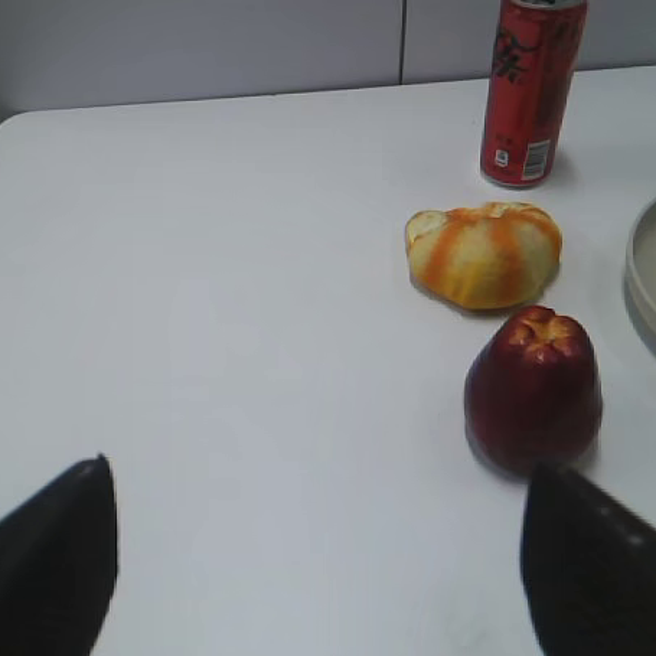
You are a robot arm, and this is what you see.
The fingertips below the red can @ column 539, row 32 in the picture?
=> Yes.
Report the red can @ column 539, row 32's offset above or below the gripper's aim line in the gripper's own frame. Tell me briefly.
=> I'd say 3.2 inches up.
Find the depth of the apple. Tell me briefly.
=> Estimated at 13.1 inches.
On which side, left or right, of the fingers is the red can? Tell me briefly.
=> The answer is right.
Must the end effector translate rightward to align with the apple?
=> yes
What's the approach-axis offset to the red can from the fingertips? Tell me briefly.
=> About 15.3 inches along the axis.
